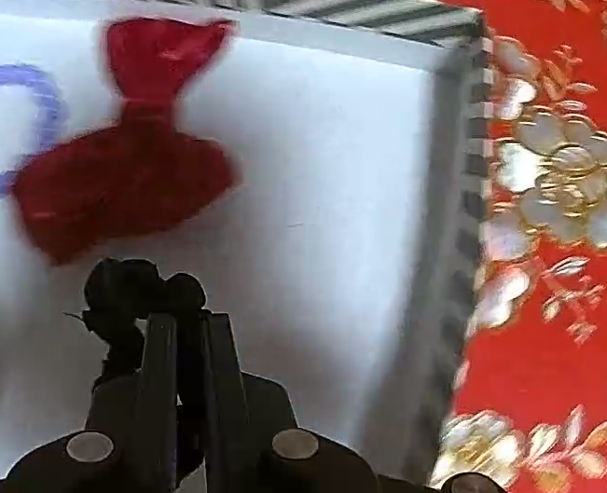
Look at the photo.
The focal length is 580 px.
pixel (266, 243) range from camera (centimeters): 19
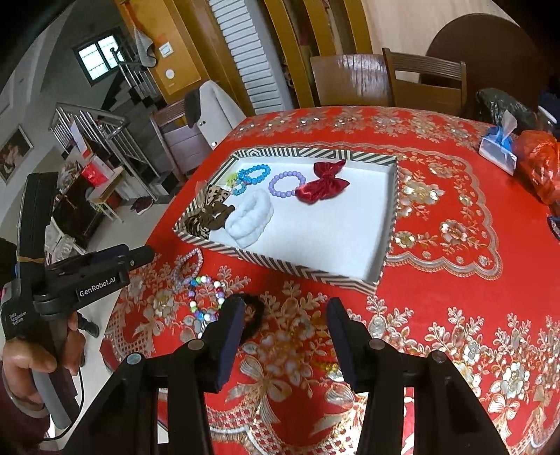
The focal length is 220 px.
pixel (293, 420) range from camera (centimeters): 17
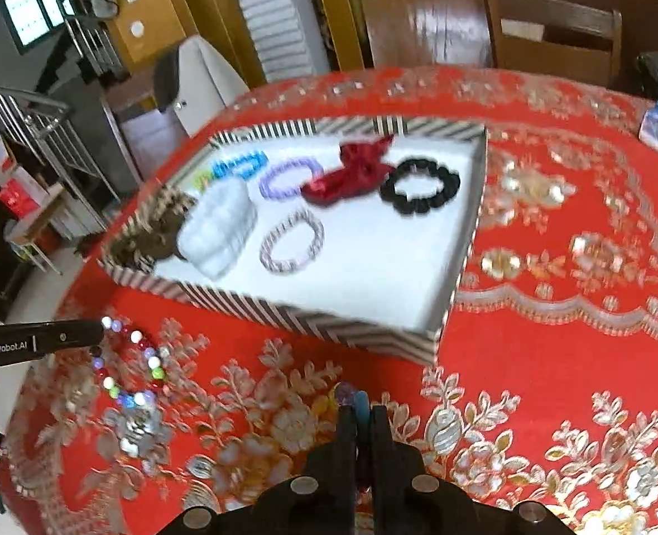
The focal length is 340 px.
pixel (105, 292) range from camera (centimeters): 32
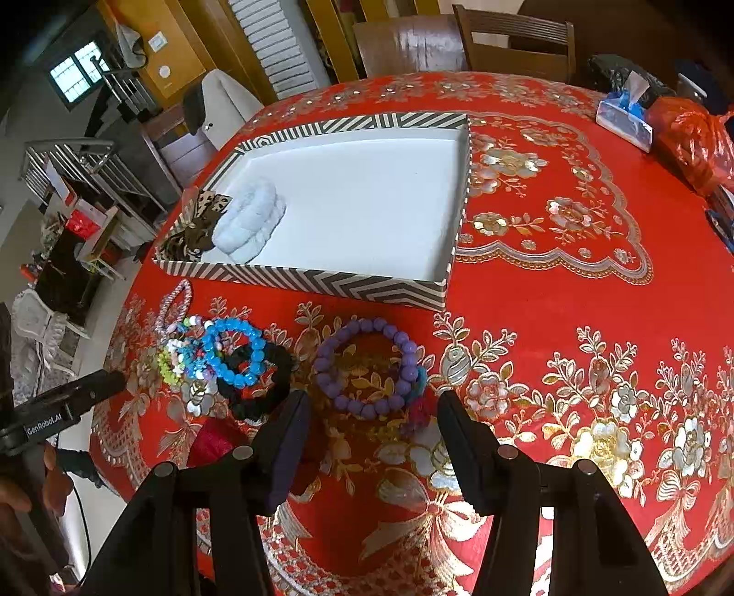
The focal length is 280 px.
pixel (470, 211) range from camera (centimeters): 22
